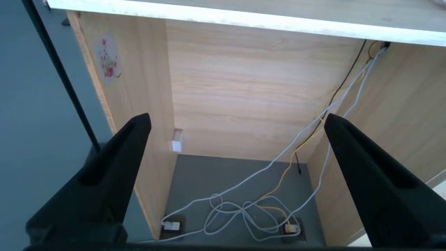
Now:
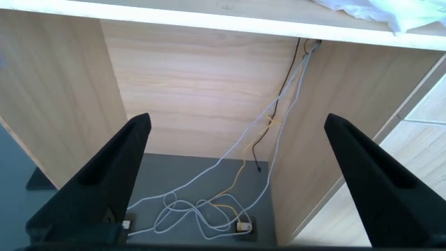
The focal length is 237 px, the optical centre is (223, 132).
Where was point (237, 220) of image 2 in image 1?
[287, 222]
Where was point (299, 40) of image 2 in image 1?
[364, 42]
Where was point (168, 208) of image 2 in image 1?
[215, 209]
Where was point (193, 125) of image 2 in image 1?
[239, 128]
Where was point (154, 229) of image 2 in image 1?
[204, 230]
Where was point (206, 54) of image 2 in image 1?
[266, 58]
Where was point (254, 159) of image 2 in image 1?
[296, 161]
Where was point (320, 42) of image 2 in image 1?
[389, 45]
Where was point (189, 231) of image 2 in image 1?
[239, 233]
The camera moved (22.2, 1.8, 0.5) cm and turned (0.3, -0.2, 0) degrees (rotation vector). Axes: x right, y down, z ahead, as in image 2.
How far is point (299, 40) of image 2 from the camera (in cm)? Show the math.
In image 1: (364, 42)
Lens distortion: small
Without the rotation = (364, 42) rotated by (-0.3, 0.2, 0) degrees = (365, 43)
Disparity in x = 365 − 299 = 66 px
Pixels from centre = 365 − 223 = 142 px
Depth = (focal length × move right − pixels from centre × move ahead) ÷ disparity = (237 × 22.2 − 142 × 0.5) ÷ 66 = (5261.4 − 71) ÷ 66 = 5190.4 ÷ 66 = 78.6 cm
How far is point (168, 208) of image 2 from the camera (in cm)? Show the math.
In image 1: (215, 209)
Lens distortion: small
Without the rotation = (215, 209) rotated by (-0.3, 0.2, 0) degrees = (216, 210)
Disparity in x = 216 − 168 = 48 px
Pixels from centre = 216 − 223 = -7 px
Depth = (focal length × move right − pixels from centre × move ahead) ÷ disparity = (237 × 22.2 − (-7) × 0.5) ÷ 48 = (5261.4 − (-3.5)) ÷ 48 = 5264.9 ÷ 48 = 109.7 cm
